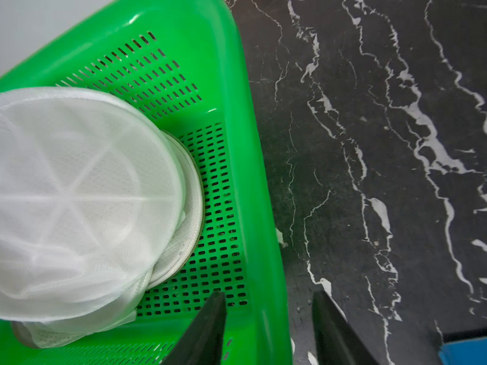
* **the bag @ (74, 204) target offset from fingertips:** left by 149 millimeters, up by 6 millimeters, forward by 68 millimeters
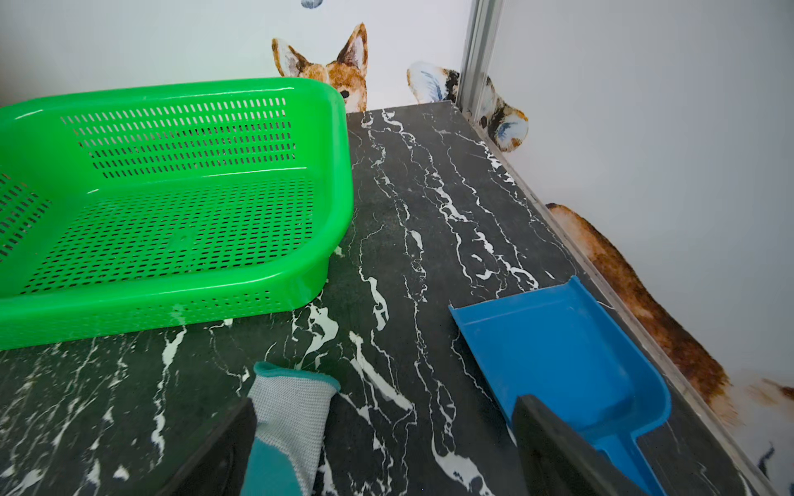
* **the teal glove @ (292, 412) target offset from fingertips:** left by 68 millimeters, down by 98 millimeters, forward by 68 millimeters
